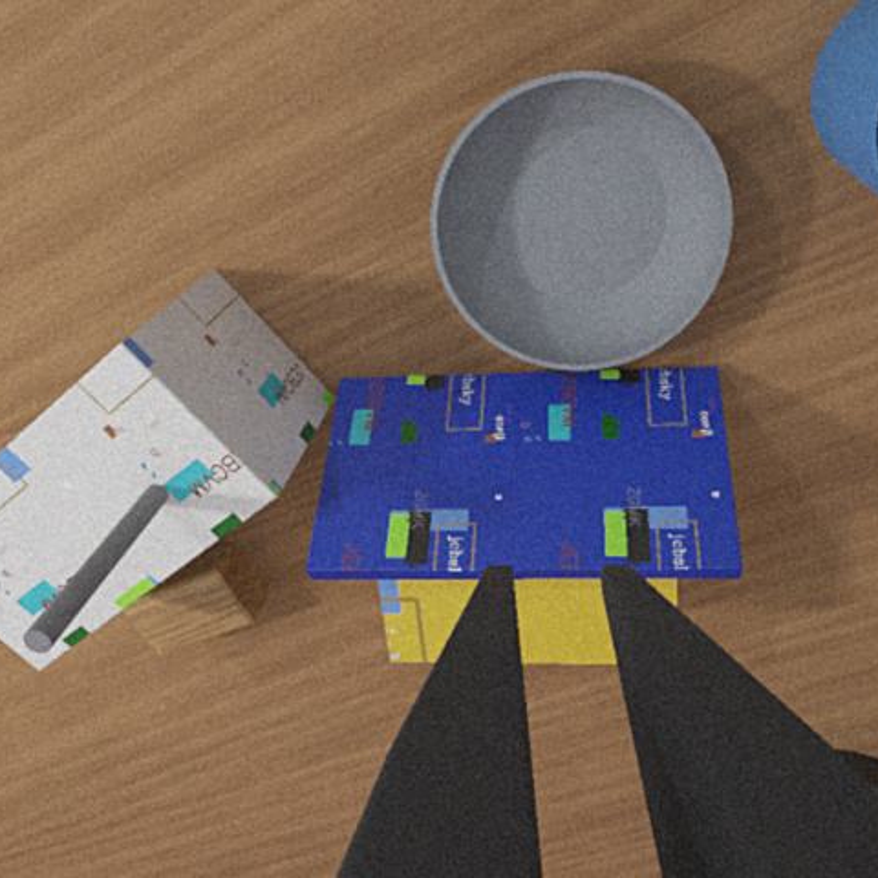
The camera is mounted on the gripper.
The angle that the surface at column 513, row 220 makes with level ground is 0 degrees.
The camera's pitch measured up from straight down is 29 degrees.
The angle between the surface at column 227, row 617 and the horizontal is 1 degree.
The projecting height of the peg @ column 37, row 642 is 2.6 inches.
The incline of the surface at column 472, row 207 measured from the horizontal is 35 degrees.
